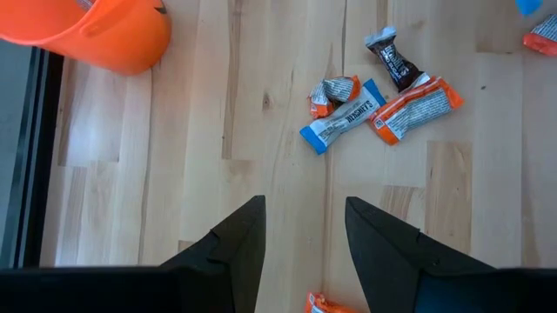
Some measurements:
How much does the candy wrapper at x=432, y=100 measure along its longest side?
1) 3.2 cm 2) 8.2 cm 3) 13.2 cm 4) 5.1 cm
2) 8.2 cm

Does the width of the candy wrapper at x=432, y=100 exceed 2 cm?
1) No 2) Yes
2) Yes

